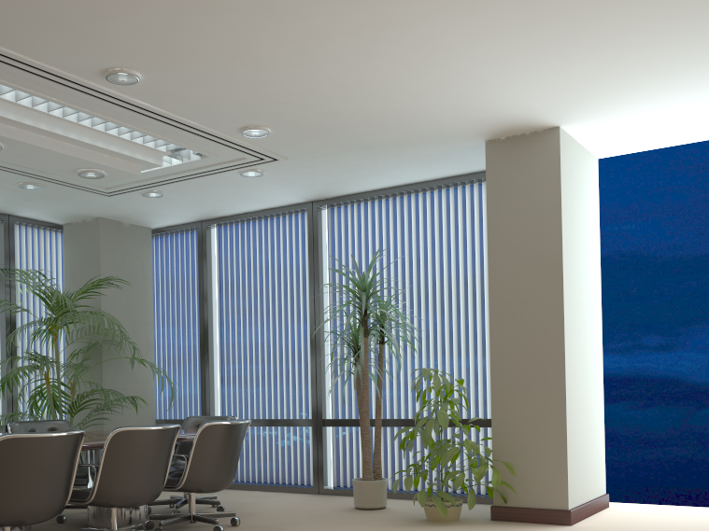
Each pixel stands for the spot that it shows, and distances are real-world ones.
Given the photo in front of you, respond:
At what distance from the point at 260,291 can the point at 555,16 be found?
516cm

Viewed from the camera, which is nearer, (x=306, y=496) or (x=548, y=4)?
(x=548, y=4)

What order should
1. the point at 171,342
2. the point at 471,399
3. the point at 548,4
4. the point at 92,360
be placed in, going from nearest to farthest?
the point at 548,4 < the point at 471,399 < the point at 92,360 < the point at 171,342

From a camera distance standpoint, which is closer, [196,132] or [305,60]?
[305,60]

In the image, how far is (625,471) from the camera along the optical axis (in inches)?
1210

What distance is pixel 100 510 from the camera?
6.28 metres

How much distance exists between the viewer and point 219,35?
4.79 meters

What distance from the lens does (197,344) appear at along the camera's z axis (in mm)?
9456

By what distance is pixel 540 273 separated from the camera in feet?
21.3

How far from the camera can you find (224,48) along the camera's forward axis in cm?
495

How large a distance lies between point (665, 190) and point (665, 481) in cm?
1087

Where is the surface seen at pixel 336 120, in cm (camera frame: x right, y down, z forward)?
(-13, -104, 626)

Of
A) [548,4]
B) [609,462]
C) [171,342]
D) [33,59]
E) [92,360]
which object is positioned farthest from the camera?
[609,462]

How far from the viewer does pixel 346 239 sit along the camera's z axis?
863cm

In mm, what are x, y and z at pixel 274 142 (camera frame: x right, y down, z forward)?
(-638, -961, 6714)

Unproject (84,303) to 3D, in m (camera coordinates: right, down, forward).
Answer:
(-3.01, 0.42, 9.12)

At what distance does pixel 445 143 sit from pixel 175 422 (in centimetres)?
469

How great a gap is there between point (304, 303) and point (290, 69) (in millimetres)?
3871

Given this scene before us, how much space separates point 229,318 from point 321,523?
3467 mm

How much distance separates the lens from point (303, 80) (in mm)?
5473

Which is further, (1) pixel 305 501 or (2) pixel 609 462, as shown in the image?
(2) pixel 609 462

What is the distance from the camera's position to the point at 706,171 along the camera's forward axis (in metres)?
31.8

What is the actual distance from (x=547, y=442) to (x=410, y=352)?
2.05m
